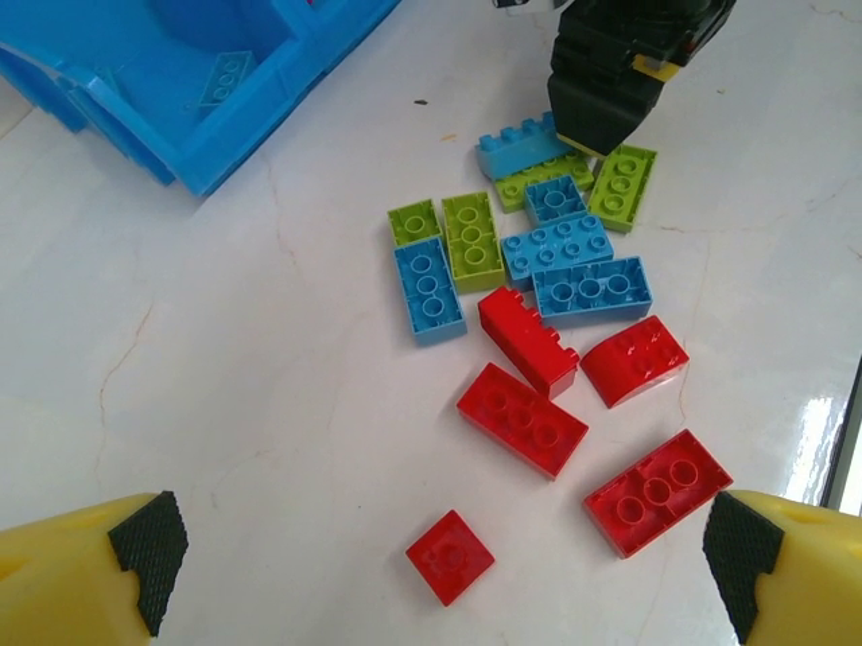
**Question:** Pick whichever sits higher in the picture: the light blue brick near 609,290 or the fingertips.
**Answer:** The light blue brick near 609,290 is higher in the picture.

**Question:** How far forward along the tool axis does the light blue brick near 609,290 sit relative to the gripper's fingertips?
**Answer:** 21.2 cm or so.

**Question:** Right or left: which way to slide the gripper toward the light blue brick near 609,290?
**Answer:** From what I can see, right.

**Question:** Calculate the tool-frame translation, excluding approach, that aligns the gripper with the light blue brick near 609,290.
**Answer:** Go 9.8 cm to the right and 4.2 cm down.

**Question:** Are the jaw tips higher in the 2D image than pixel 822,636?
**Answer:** Yes.

